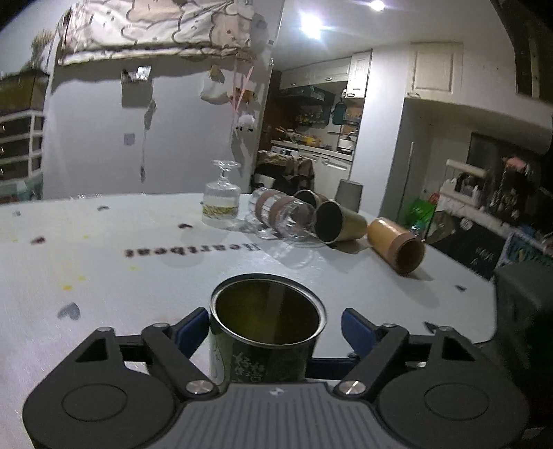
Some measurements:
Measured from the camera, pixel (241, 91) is 108.8 cm away.
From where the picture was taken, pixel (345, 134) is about 216.2 cm away.
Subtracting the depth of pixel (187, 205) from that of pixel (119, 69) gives 20.6 cm.
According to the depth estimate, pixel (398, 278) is 40.7 cm from the camera.
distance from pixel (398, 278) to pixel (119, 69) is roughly 131.9 cm
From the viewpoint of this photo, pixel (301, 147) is 271.7 cm away.
